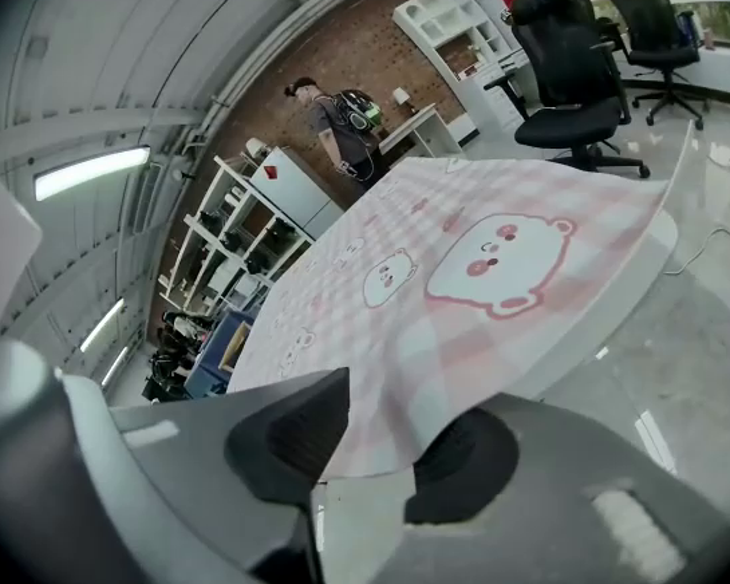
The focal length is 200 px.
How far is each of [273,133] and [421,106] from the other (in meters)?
2.035

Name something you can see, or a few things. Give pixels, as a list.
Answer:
- table [622,298]

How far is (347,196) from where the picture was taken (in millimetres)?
2716

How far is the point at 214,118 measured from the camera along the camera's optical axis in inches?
63.83

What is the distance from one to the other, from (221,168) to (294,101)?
4.235ft

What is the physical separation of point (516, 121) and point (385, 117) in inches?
65.16

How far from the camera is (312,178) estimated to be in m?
2.128

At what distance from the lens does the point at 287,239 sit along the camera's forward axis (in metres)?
2.504

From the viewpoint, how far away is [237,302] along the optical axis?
2936 mm

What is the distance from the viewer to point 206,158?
2.239 metres

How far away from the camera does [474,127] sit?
213.4 centimetres

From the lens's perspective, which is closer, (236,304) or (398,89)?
(398,89)

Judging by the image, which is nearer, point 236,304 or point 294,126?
point 294,126

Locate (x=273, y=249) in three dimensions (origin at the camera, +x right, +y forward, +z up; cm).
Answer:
(-134.9, 281.5, 60.7)

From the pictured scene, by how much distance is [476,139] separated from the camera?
7.098 feet

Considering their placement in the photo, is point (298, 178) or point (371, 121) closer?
point (371, 121)

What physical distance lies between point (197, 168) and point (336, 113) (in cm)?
259.7

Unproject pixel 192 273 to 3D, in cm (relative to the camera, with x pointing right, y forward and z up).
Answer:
(-301.8, 294.5, 26.0)
